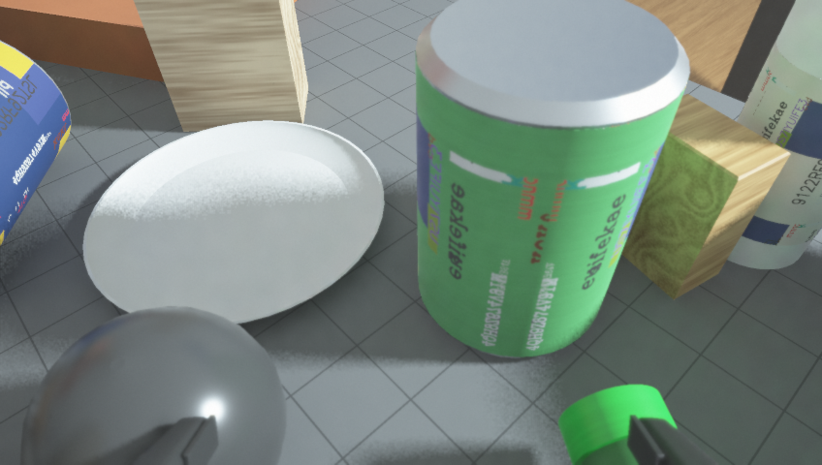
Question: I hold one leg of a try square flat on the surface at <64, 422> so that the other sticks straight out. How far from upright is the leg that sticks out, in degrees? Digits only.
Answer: 24

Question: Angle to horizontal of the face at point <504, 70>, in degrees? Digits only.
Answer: 0

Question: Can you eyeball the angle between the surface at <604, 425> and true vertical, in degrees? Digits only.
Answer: 57

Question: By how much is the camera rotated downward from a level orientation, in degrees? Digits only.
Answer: 46

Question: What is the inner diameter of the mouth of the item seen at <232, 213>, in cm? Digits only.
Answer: 13.0

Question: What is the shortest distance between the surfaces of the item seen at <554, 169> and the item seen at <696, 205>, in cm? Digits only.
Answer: 1.6

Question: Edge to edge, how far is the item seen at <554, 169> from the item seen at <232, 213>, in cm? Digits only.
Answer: 2.2

